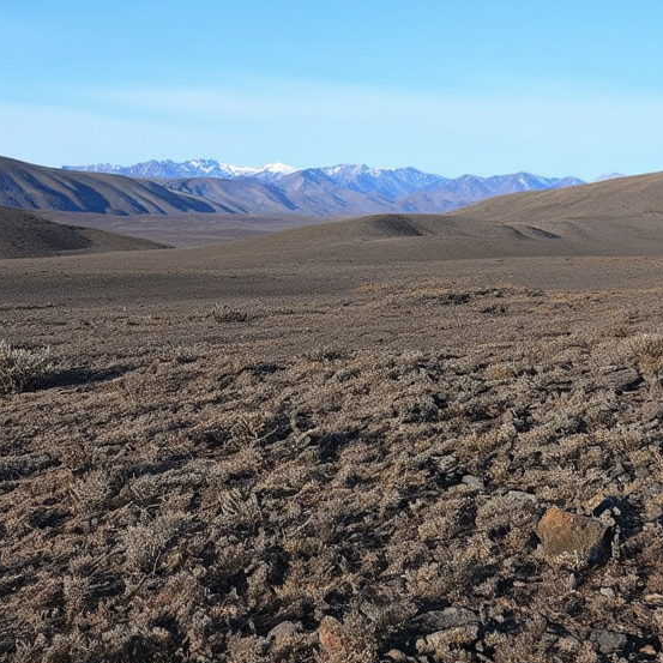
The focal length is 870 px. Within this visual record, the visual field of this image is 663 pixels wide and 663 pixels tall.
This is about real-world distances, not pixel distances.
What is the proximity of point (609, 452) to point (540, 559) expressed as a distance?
2.13m

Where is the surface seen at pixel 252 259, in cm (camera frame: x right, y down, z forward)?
(-521, -471, 5709)

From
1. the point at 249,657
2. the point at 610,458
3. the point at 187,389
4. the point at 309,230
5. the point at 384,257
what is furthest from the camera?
the point at 309,230

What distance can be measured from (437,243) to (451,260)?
11.3 metres

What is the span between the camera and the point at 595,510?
19.7ft

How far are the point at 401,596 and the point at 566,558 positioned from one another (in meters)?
1.12

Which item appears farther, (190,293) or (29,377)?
(190,293)

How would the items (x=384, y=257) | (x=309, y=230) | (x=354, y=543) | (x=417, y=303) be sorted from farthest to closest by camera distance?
1. (x=309, y=230)
2. (x=384, y=257)
3. (x=417, y=303)
4. (x=354, y=543)

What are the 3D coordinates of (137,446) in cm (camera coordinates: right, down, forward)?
(-179, 106, 797)

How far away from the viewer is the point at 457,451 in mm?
7516

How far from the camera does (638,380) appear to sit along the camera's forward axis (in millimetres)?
9797

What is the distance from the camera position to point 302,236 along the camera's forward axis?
2907 inches

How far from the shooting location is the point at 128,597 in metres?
5.14

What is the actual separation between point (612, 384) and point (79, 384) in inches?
256

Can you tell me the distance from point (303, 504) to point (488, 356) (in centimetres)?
611

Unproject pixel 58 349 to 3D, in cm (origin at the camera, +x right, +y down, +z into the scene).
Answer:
(-456, 30, 1445)

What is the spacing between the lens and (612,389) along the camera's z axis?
9.39 metres

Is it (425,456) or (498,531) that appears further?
(425,456)

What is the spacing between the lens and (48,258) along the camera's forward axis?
64158mm

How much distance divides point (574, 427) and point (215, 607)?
4279mm

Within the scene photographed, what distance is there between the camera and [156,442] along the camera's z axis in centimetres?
805

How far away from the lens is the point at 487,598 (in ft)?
16.7

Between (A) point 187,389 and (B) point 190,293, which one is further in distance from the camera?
(B) point 190,293
